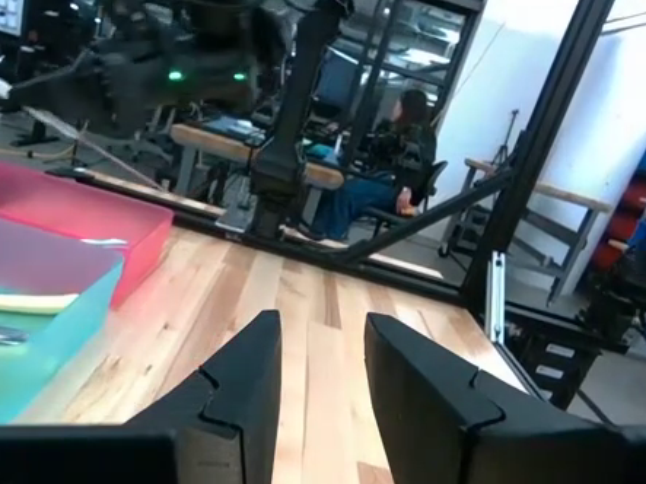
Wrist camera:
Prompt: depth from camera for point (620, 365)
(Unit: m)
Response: 3.339

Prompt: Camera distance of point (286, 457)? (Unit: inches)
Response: 13.5

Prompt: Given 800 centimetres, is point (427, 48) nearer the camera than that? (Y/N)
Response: Y

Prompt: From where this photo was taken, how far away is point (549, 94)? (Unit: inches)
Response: 28.2

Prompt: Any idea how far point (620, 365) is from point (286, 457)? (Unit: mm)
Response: 3673

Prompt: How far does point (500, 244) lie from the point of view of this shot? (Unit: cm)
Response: 77.3

